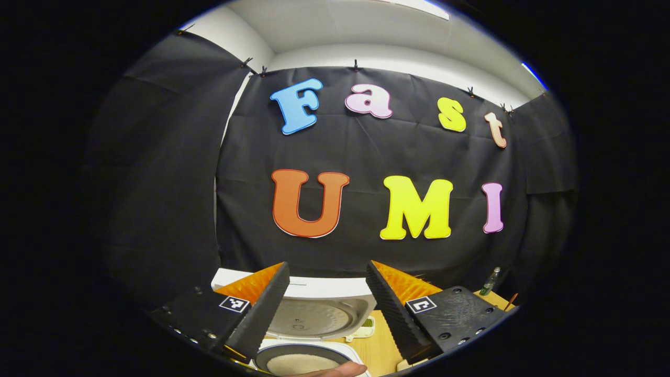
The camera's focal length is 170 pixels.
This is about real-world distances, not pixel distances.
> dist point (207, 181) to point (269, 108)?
The estimated distance from point (269, 108) to point (207, 181) is 46.4 cm.
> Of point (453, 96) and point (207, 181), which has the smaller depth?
Comparing point (453, 96) with point (207, 181), the nearer to the camera is point (207, 181).
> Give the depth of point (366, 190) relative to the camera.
The camera sees point (366, 190) at a depth of 61.2 cm.
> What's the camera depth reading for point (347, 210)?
The estimated depth of point (347, 210) from the camera is 60.7 cm.
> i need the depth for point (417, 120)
The distance between the lens and point (417, 120) is 61.3 cm.
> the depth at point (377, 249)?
The depth of point (377, 249) is 57.5 cm.
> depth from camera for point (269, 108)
The z-distance from the camera to point (269, 108) is 65.7 cm.
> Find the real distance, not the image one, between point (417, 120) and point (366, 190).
Measured point to point, point (417, 120) and point (366, 190) are 43.0 cm apart.
